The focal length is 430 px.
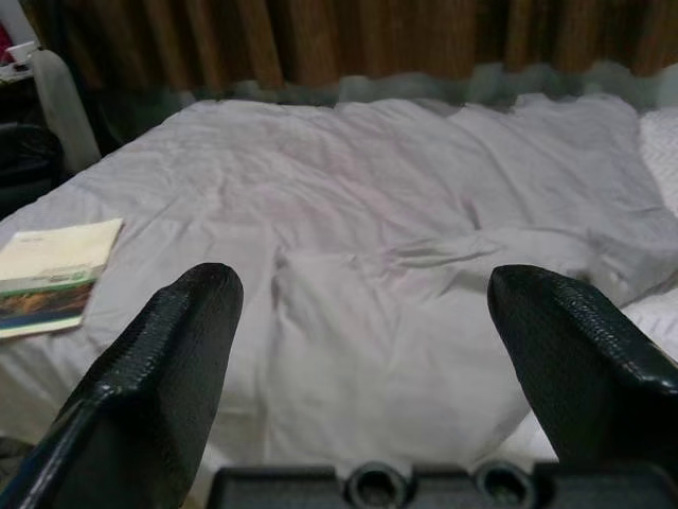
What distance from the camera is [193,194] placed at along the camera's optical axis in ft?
2.84

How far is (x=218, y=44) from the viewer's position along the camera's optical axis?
1220mm

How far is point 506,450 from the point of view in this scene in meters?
0.42

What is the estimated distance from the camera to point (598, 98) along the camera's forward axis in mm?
1018

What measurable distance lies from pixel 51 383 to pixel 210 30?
1012mm

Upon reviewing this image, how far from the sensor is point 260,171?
93.3 cm

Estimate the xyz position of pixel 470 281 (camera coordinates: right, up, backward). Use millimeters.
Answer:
(153, -36, -501)

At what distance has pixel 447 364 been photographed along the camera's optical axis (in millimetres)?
425

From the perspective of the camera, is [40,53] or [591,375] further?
[40,53]

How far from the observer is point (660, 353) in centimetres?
6.3

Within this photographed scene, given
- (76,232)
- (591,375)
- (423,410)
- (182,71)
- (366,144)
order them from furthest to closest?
(182,71)
(366,144)
(76,232)
(423,410)
(591,375)

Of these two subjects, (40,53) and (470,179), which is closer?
(470,179)

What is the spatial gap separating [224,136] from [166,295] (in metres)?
1.13

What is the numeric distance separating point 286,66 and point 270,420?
1.05 m

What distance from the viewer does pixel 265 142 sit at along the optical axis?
106.7 cm

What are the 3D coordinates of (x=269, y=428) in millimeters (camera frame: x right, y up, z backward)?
(-71, -180, -432)

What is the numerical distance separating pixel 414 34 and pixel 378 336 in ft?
2.96

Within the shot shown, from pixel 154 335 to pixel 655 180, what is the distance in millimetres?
927

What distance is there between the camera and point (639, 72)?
3.034ft

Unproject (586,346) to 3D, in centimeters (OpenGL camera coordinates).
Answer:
(3.9, -1.5, -6.7)

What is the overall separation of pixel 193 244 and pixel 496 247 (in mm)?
477

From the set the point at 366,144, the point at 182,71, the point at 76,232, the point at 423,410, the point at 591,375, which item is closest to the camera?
the point at 591,375

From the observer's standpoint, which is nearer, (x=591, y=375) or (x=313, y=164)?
(x=591, y=375)
